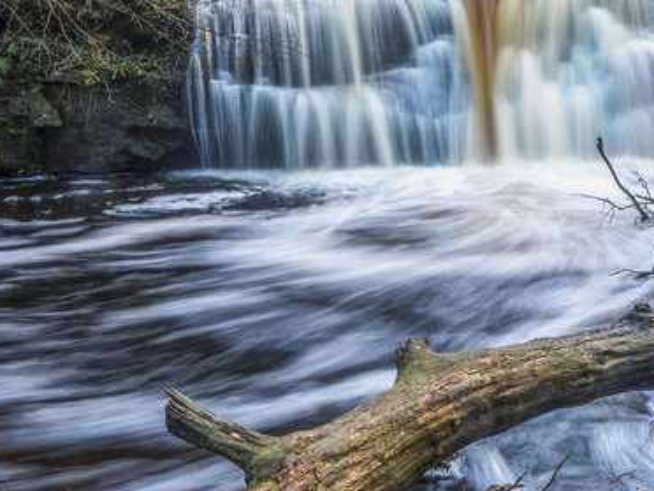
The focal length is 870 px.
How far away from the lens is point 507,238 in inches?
253

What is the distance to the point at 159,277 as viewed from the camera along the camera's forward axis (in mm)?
6120

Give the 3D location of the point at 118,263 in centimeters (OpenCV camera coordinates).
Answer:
(-152, 13, 651)

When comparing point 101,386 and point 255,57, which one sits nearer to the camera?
point 101,386

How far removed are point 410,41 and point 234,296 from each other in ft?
19.5

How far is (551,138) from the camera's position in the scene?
33.3 feet

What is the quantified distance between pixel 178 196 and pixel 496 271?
4011mm

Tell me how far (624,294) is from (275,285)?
2255mm

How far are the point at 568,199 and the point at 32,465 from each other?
5.51 metres

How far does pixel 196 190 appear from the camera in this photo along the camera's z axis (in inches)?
350

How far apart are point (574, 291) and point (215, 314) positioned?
83.9 inches

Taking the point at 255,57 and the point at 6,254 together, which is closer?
the point at 6,254

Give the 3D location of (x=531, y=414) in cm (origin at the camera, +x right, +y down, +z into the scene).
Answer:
(54, 45, 227)

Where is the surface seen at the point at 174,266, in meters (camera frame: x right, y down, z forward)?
(-1.09, 0.15, 6.37)

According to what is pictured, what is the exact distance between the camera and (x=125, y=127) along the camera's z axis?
31.2 feet

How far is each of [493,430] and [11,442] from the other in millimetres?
2163

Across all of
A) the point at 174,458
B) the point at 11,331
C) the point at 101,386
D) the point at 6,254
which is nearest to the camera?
the point at 174,458

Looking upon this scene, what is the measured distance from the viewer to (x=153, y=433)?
3.63 metres

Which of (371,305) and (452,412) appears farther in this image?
(371,305)

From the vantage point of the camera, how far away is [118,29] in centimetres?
967

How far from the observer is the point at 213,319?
204 inches

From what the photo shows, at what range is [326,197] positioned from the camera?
8.53 meters

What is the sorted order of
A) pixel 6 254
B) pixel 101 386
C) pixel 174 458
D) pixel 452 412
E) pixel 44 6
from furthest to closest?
pixel 44 6 → pixel 6 254 → pixel 101 386 → pixel 174 458 → pixel 452 412
